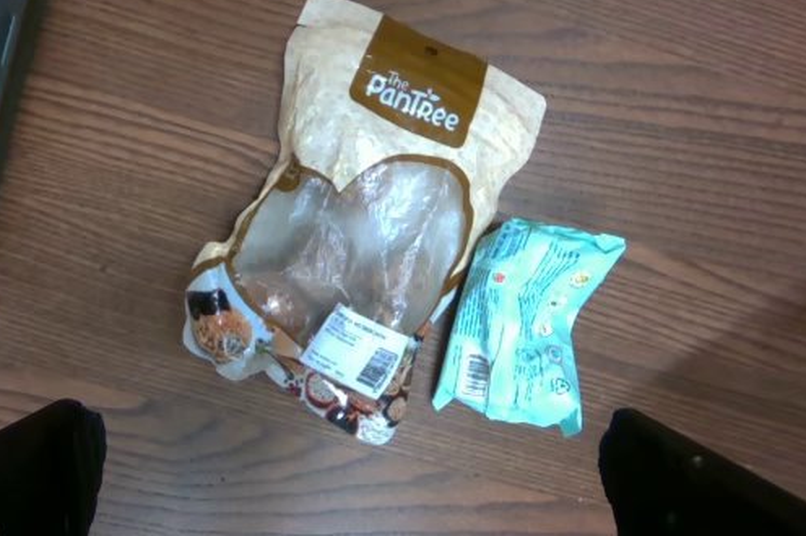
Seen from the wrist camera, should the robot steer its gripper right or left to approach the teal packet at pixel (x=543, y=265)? right
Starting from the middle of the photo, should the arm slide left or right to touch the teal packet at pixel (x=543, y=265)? right
